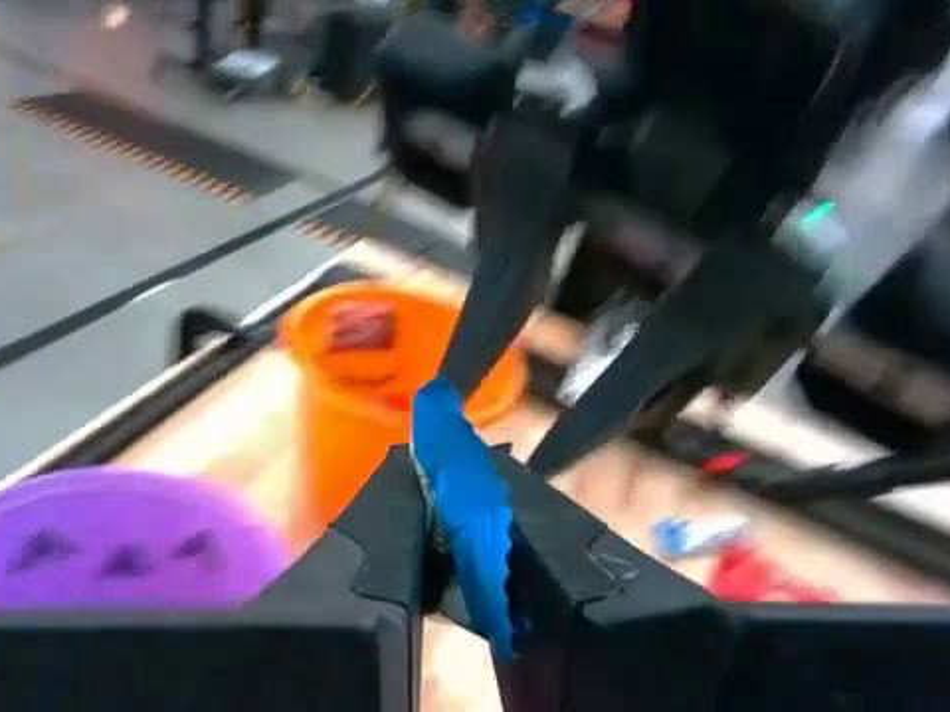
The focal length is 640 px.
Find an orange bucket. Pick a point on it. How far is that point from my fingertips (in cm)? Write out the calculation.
Where the fingertips would meet: pixel (451, 474), depth ≈ 11.0 cm
Orange bucket: pixel (339, 442), depth ≈ 41.4 cm
Ahead = object depth - fingertip depth = 41.4 - 11.0 = 30.4 cm
Right of the fingertips ≈ -4.4 cm
Down from the fingertips ≈ 3.2 cm
Total distance = √(ahead² + right² + down²) = √(30.4² + (-4.4)² + 3.2²) = 30.9 cm
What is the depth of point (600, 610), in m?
0.058
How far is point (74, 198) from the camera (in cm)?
256.0
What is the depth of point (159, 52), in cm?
435.8
